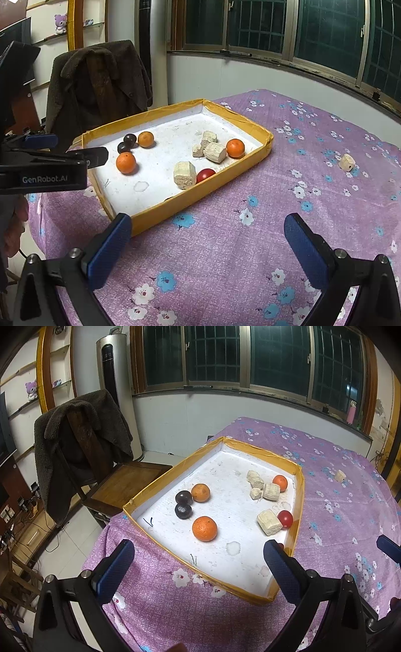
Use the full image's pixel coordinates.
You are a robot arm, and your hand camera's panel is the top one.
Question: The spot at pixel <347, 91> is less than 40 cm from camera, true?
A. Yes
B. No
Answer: B.

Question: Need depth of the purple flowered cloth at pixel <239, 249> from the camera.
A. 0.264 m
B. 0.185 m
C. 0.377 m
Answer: B.

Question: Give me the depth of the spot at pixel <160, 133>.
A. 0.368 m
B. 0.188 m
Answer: A.

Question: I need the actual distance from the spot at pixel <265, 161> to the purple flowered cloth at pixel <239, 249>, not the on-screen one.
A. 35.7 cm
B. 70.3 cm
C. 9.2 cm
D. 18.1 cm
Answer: D.

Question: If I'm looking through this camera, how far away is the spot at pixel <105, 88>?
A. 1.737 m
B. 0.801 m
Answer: B.

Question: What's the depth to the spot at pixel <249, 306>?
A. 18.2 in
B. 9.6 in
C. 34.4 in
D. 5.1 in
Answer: D.

